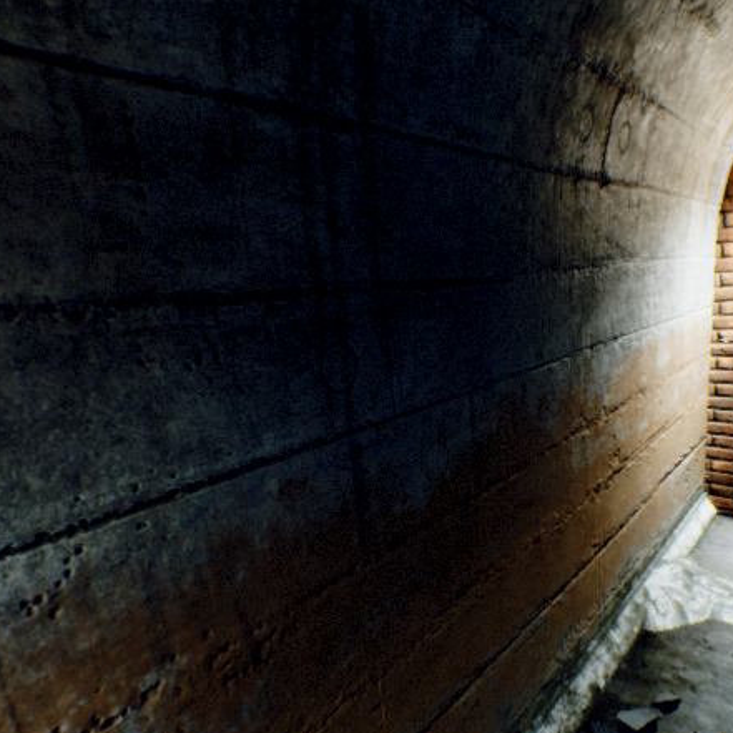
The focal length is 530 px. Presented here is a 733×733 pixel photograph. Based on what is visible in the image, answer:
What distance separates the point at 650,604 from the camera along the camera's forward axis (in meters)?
2.74

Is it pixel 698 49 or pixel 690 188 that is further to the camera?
pixel 690 188

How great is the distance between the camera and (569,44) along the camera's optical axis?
66.8 inches

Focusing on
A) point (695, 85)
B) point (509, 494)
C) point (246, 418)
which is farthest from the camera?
point (695, 85)

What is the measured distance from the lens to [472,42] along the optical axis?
1410 mm

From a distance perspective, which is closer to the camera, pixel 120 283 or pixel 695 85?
pixel 120 283

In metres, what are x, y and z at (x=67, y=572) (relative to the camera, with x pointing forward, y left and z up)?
(0.84, 0.46, -0.32)

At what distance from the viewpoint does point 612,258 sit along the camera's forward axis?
2317 millimetres

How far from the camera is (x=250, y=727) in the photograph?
107 centimetres

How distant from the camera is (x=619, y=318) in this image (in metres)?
2.41

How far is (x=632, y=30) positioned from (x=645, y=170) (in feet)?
2.37

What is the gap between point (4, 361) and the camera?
30.9 inches

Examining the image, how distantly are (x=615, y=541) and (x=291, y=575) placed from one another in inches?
81.2

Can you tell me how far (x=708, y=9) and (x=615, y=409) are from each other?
1.64 m

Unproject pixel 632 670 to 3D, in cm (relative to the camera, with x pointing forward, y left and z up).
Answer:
(238, -130, -149)

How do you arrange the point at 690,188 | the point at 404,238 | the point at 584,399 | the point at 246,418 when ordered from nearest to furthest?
the point at 246,418, the point at 404,238, the point at 584,399, the point at 690,188

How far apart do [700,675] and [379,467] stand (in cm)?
220

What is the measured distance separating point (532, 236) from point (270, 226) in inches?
41.7

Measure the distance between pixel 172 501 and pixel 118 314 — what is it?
328 millimetres

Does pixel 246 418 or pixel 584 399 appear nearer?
pixel 246 418

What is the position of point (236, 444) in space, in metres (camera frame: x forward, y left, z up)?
(1.04, 0.25, -0.15)

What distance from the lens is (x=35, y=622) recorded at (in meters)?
0.81

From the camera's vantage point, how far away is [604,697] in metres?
2.25
